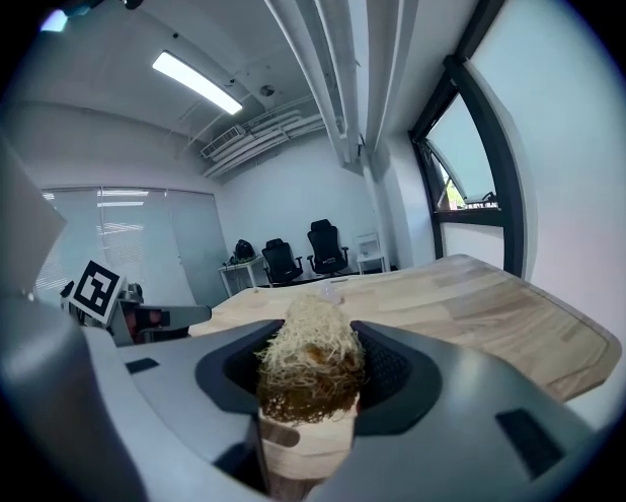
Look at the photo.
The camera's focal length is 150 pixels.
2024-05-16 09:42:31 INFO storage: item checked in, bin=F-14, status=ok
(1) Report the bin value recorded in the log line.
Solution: The bin recorded in the log line is F-14.
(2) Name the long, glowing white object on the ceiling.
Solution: A ceiling light.
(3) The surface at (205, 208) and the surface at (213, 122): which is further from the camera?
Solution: The surface at (205, 208).
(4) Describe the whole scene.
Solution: A gripper holds a tangled, pale, stringy bundle that is darker at the bottom, above a light wooden table. Behind it is a white-walled room with two black office chairs, a small table and exposed pipes along the ceiling. A dark-framed window is on the right, and glass panels line the left.
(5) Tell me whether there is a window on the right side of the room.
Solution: Yes, there is a dark-framed window on the right.
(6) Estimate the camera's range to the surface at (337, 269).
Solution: ~225 cm.
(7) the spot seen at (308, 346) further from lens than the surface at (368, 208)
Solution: No.
